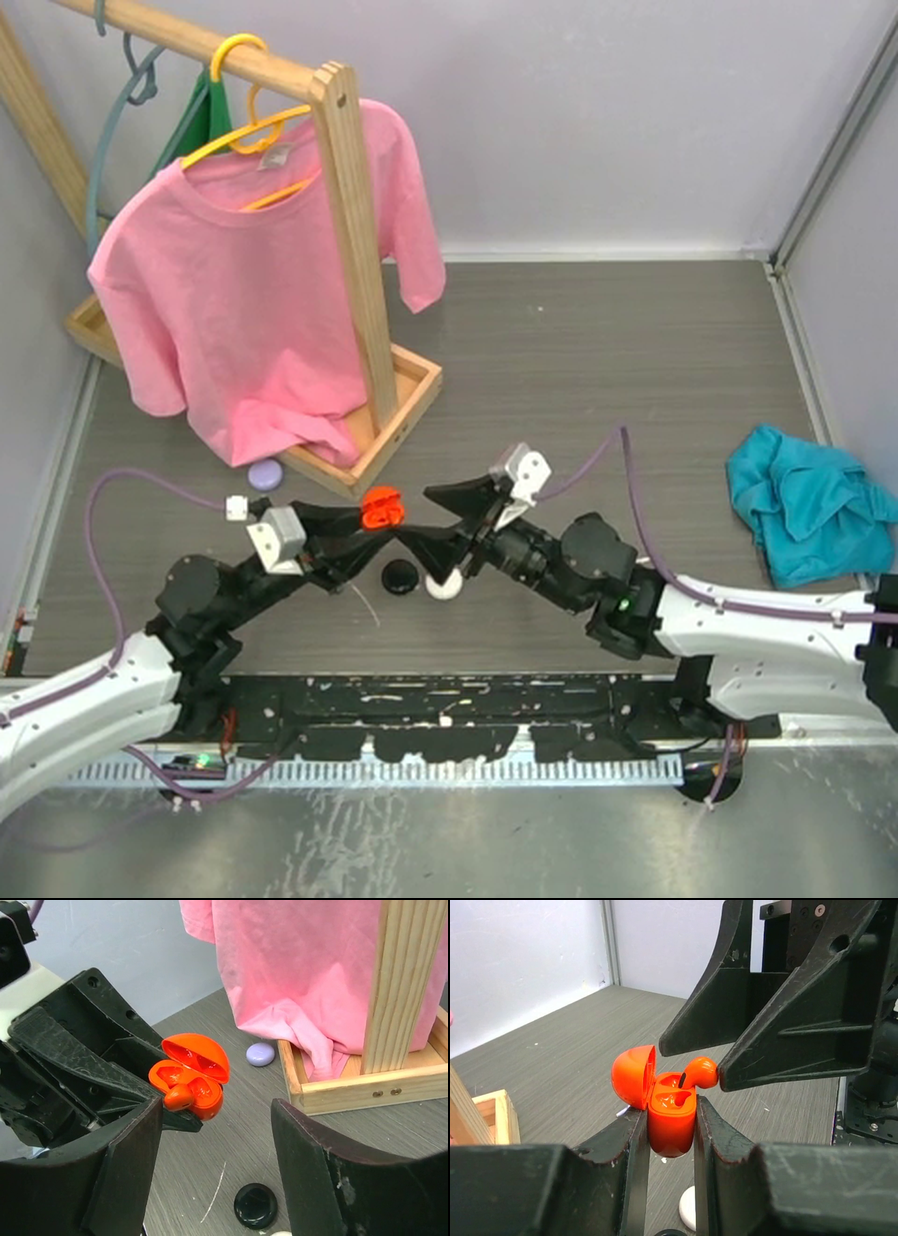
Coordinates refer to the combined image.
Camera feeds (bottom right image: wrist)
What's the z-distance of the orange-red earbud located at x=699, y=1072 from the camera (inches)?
about 5.0 in

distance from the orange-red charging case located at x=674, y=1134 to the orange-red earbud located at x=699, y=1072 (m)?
about 0.032 m

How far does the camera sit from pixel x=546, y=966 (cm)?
about 72.7 cm

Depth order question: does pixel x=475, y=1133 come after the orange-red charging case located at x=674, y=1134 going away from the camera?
yes

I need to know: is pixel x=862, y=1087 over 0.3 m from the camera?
yes

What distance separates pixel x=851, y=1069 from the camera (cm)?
about 14.0 cm

